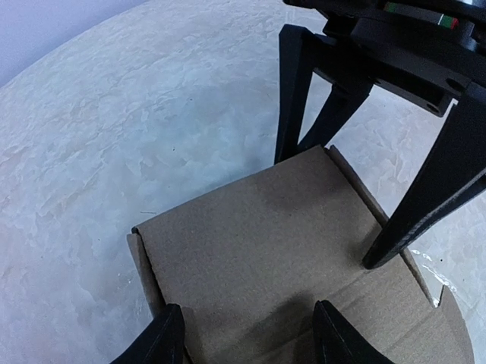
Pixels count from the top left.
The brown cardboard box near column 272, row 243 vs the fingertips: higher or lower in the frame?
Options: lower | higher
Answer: higher
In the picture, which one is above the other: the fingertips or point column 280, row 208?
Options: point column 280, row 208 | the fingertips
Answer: point column 280, row 208
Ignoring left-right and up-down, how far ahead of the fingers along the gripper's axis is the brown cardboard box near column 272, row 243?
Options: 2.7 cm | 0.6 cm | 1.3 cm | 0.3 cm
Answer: 2.7 cm
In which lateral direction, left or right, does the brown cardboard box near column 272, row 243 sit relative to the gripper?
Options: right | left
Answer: right
